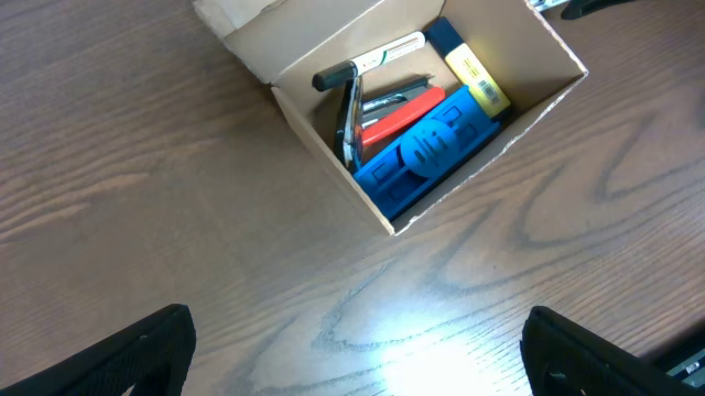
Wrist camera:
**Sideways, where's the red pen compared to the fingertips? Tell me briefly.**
Maybe 6.7 centimetres right.

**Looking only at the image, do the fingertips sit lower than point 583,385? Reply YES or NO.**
NO.

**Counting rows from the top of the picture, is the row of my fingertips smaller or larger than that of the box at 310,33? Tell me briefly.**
The row number is larger for the fingertips.

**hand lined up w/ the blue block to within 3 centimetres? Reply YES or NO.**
NO

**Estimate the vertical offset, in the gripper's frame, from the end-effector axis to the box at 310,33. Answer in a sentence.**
Move 6.6 centimetres up.

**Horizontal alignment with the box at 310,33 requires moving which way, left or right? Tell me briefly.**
Left, that's it.

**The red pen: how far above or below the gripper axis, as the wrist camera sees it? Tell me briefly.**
Estimate: 0.8 centimetres up.

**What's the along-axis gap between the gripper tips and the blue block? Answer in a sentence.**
The blue block is 23.1 centimetres ahead.

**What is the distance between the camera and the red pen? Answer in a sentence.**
I'd estimate 33.2 centimetres.

